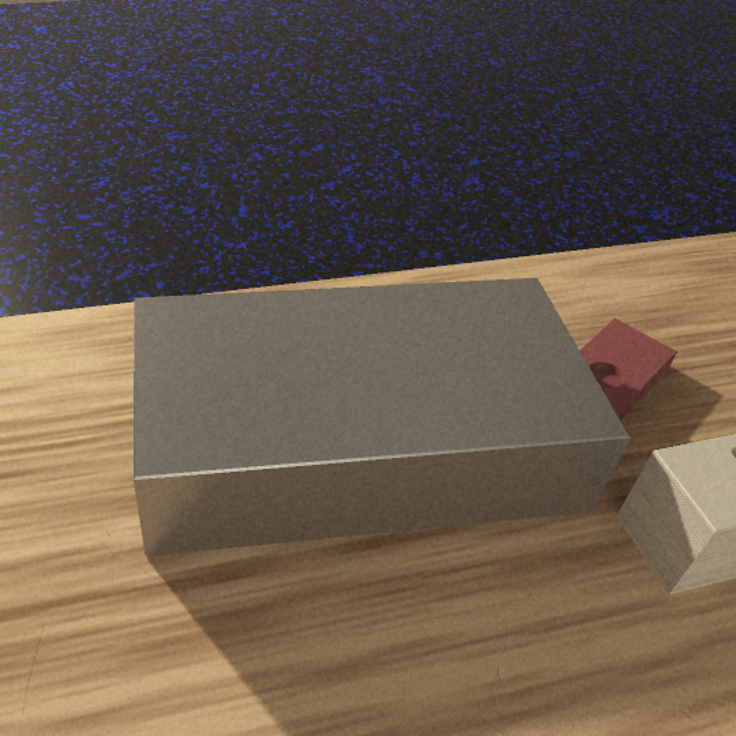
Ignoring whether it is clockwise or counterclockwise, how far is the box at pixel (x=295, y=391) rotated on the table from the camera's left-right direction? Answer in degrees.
12
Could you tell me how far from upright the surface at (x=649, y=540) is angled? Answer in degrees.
0
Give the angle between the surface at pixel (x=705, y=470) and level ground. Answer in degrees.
0
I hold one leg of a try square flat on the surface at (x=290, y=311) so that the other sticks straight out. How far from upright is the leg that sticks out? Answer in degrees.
0
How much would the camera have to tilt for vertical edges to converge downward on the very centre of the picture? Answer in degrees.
46
